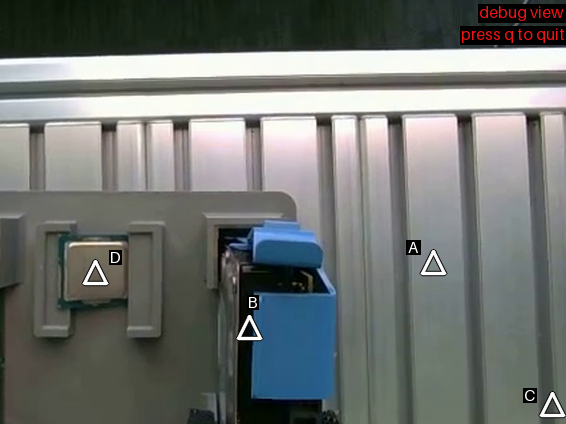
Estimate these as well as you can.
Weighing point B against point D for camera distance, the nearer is point B.
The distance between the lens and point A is thirty centimetres.
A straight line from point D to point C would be twenty-six centimetres long.
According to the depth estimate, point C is thirty centimetres from the camera.
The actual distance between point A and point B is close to nineteen centimetres.
